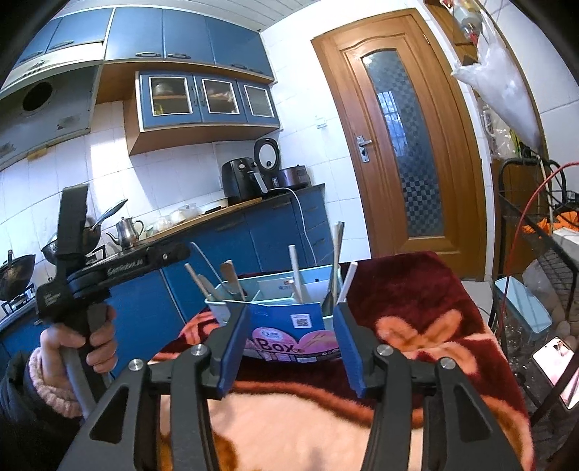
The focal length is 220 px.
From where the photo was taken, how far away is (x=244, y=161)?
1.260 meters

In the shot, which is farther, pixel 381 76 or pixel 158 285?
pixel 381 76

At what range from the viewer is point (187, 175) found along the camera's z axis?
1282 millimetres

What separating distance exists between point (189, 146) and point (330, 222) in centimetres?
117.2

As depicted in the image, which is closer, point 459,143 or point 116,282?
point 116,282

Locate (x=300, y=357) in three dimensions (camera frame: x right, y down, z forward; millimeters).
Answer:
(14, 142, 273)

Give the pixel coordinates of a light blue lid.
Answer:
(525, 308)

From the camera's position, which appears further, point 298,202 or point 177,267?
point 298,202

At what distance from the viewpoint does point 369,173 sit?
1.325m

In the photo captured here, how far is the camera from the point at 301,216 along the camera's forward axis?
137.8 cm

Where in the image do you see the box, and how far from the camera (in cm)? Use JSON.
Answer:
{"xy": [286, 312], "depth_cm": 23.8}

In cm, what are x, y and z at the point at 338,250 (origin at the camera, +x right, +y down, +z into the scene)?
(5.9, -0.1, 26.8)

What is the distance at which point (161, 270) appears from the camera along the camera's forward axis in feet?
2.345

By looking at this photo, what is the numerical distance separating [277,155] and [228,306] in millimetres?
1609

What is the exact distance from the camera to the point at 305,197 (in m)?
1.430

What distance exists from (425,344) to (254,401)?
0.241 m

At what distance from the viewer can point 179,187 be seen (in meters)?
1.244

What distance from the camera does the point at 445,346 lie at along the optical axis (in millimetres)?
216

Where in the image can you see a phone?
[557,366]

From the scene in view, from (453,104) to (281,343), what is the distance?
58.81 inches

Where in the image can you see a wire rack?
(536, 261)
